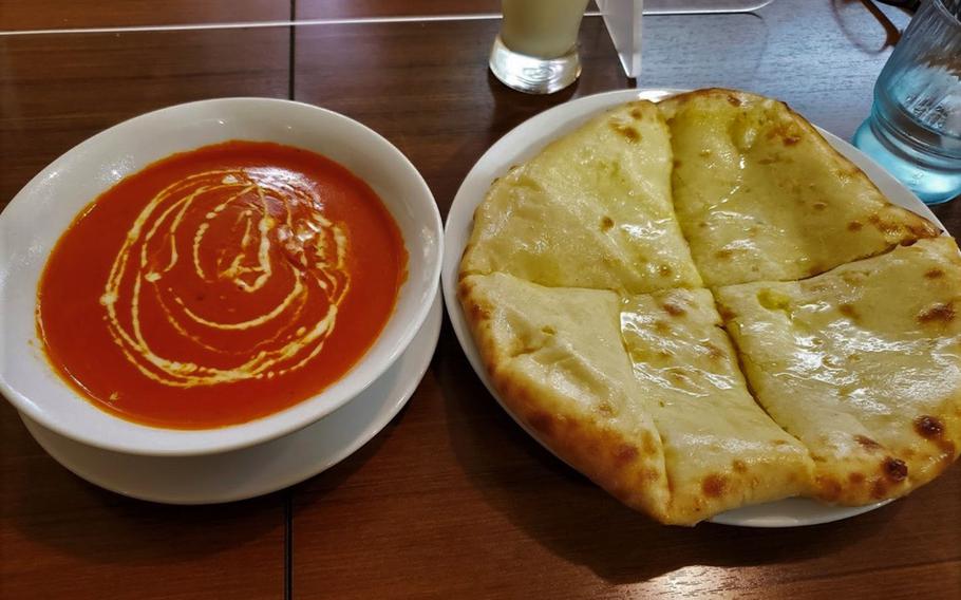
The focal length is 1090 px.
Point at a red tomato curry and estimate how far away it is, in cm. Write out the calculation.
Location: (221, 284)
Edge pixels: (40, 338), (398, 233)
Span in the image = √((398 − 40)² + (338 − 233)²) = 373 px
Physical span ≈ 16.7 cm
Depth = focal length × physical span ÷ span in the image = 1090 × 16.7 ÷ 373 = 48.8 cm
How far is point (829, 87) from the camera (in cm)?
71.7
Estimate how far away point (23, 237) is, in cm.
48.1
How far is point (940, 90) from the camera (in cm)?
63.5
